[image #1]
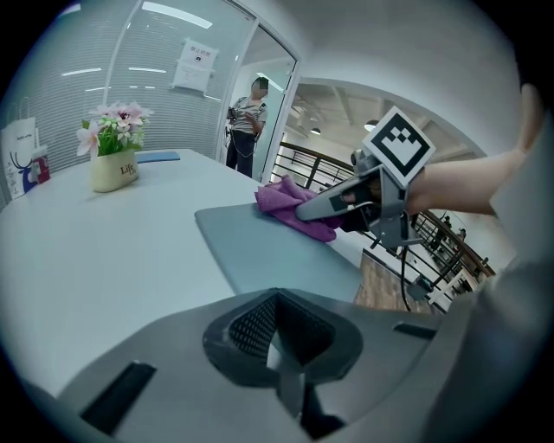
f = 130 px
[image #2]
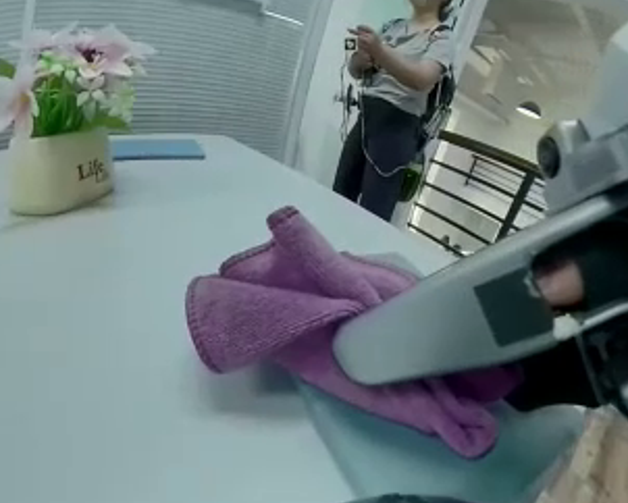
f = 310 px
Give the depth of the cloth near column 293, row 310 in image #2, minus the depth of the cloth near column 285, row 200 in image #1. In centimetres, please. -6.6 cm.
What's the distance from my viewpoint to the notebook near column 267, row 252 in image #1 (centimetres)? About 15.3 cm.
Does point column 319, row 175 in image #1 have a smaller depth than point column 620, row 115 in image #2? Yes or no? No.
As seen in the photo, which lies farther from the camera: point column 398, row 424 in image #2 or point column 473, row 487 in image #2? Point column 398, row 424 in image #2.
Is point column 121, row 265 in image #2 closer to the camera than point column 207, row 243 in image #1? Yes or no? No.
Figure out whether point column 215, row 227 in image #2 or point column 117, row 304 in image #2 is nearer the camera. Point column 117, row 304 in image #2.
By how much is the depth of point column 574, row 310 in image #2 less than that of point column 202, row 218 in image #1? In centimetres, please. 8.6 cm.
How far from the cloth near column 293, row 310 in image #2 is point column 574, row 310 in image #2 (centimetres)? About 10.7 cm.
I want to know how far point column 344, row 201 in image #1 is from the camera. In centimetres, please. About 14.8 cm.
